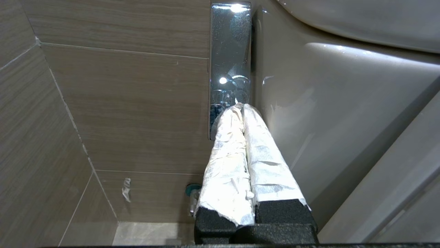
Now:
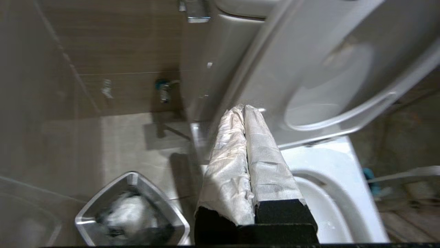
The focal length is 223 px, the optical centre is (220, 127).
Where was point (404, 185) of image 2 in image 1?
out of view
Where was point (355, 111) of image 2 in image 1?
out of view
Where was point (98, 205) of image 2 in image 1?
out of view
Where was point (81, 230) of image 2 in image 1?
out of view
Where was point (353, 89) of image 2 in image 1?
out of view
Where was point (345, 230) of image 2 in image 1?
out of view
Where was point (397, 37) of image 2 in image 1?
out of view
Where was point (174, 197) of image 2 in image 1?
out of view
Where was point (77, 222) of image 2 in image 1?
out of view
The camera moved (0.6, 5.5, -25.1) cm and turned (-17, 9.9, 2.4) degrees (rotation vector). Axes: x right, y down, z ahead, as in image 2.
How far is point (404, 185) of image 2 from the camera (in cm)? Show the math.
Match in image 1: out of view, so can't triangulate
Depth ≈ 74.0 cm
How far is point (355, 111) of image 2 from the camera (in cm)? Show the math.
Match in image 1: out of view, so can't triangulate
Depth ≈ 42.2 cm
